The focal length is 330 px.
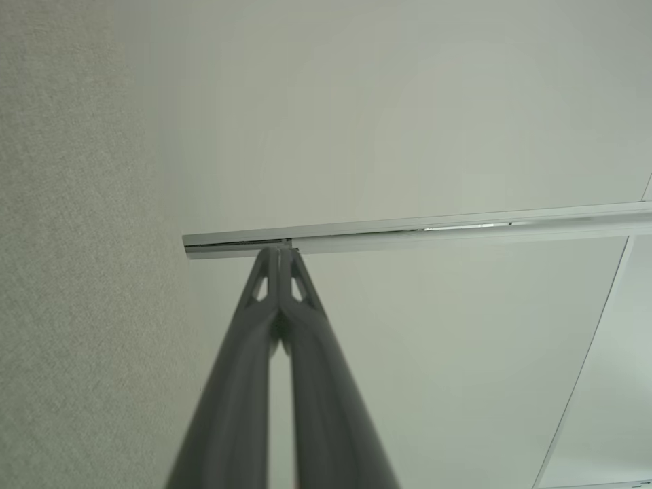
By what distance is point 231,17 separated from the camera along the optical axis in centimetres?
54.4

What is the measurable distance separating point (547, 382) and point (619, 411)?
0.27m

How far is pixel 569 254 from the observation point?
2.630ft

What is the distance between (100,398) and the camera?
0.21m

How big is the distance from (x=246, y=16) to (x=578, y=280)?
0.92 meters

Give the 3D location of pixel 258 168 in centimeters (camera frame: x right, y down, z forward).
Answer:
(-13.8, -15.6, 66.1)

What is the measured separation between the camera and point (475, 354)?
35.80 inches

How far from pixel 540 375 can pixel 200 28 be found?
1151 millimetres

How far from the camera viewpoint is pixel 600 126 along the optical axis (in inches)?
26.51

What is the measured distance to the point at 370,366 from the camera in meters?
0.91

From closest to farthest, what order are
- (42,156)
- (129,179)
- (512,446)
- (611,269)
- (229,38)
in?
1. (42,156)
2. (129,179)
3. (229,38)
4. (611,269)
5. (512,446)

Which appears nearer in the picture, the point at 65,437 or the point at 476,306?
the point at 65,437

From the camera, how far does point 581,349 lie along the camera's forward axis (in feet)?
3.01

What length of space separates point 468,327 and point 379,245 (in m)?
0.33

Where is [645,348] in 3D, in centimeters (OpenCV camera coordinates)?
(82.5, 27.0, 91.8)

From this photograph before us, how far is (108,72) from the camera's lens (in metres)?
0.26

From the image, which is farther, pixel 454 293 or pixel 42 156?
pixel 454 293

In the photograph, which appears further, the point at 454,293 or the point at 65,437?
the point at 454,293

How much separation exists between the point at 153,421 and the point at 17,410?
0.486 feet

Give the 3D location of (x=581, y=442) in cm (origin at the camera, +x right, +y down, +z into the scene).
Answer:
(76.9, 59.9, 106.5)

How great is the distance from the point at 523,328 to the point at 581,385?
10.99 inches

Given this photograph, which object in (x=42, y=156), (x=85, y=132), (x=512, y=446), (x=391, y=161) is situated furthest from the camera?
(x=512, y=446)

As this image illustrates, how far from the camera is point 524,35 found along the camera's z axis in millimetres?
593
